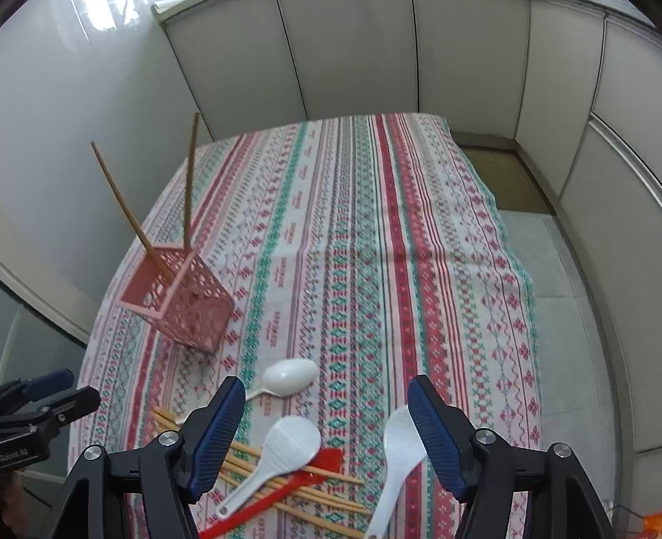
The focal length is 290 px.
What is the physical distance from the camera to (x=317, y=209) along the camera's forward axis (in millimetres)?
403

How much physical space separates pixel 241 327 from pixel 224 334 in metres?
0.02

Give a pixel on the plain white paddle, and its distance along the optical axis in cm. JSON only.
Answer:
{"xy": [398, 453], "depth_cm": 20.3}

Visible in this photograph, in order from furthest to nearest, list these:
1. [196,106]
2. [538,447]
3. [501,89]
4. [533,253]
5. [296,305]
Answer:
1. [196,106]
2. [501,89]
3. [533,253]
4. [296,305]
5. [538,447]

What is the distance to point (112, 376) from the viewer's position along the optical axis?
0.28 metres

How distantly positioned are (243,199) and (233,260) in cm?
13.9

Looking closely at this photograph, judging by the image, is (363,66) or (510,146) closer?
(363,66)

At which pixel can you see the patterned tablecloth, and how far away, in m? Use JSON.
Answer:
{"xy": [372, 258], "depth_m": 0.325}

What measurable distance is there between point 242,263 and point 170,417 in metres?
0.21

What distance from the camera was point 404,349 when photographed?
261 millimetres

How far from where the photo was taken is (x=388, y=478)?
190mm

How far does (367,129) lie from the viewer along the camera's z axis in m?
0.53

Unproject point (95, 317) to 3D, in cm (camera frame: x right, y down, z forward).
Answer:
(-44.2, 7.3, 40.0)

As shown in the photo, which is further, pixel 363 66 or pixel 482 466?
pixel 363 66

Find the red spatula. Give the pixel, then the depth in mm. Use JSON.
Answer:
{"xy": [280, 495], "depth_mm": 189}

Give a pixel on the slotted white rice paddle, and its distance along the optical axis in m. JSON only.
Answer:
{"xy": [291, 444], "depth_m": 0.214}

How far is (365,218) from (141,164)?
699 mm

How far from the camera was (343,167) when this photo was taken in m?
0.46

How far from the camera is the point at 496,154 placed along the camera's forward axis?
0.97 metres

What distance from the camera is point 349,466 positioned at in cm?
20.4

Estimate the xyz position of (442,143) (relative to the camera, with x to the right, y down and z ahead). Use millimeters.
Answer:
(200, -234, 463)
